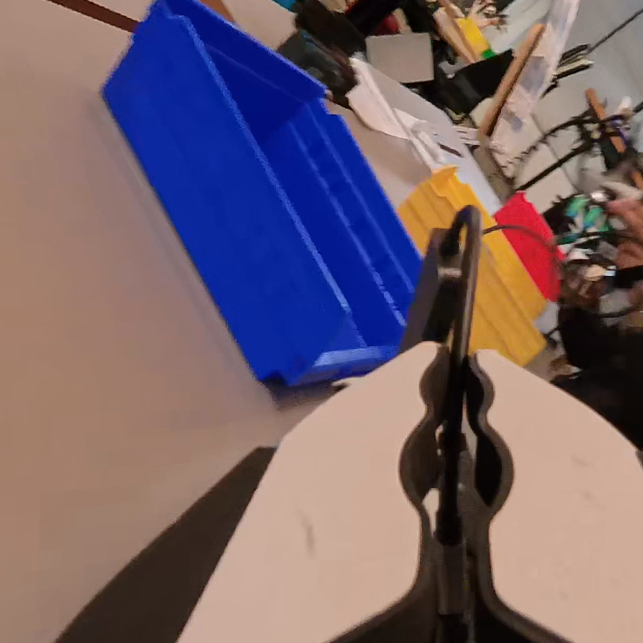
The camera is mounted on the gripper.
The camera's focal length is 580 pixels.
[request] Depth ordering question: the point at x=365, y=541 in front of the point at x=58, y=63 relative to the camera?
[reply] yes
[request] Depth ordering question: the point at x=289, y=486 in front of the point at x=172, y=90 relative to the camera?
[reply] yes
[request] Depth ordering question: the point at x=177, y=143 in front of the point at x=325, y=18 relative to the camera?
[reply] yes
